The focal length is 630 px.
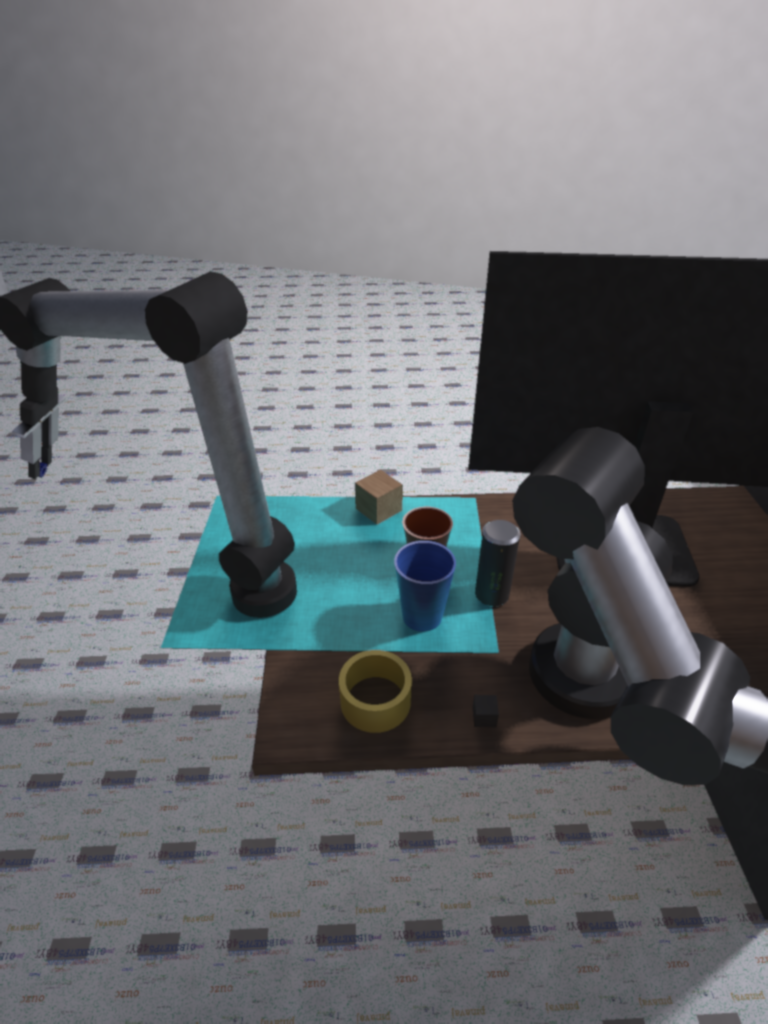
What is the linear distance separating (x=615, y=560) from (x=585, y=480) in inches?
3.56

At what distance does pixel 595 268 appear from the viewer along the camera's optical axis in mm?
776

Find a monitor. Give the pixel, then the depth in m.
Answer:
[627, 369], 0.854 m

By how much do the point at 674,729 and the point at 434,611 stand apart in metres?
0.36

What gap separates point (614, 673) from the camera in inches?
31.99

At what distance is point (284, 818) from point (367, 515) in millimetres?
688

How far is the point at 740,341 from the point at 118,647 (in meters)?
1.55

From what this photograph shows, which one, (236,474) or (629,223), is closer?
(236,474)

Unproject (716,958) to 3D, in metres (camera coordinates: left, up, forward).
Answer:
(-0.592, -0.795, 1.119)

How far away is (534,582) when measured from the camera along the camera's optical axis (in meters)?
1.00

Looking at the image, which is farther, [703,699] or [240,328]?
[240,328]

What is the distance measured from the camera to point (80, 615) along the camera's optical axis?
1746 mm

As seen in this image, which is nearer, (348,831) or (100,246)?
(348,831)

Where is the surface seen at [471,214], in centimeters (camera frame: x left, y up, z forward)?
(-48.2, 164.0, 346.6)

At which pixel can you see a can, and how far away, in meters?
[496, 562], 0.892 meters

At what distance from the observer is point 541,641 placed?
2.825ft

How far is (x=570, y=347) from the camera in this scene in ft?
2.77

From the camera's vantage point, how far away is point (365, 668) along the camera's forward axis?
84.3 centimetres

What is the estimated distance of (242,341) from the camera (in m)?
3.14
